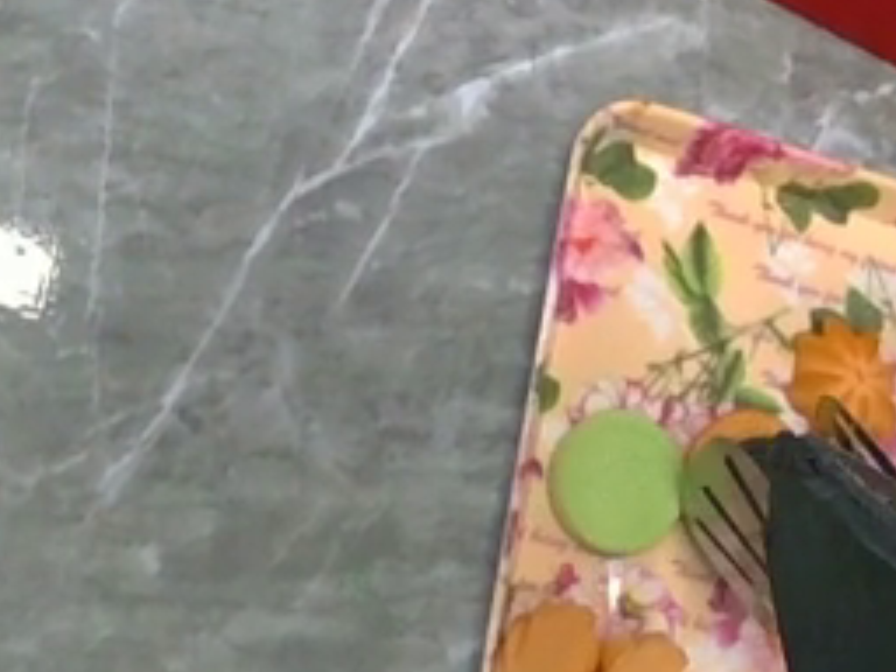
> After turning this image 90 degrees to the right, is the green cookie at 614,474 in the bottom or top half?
Bottom
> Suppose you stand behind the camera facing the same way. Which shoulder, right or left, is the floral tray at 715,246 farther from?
Left
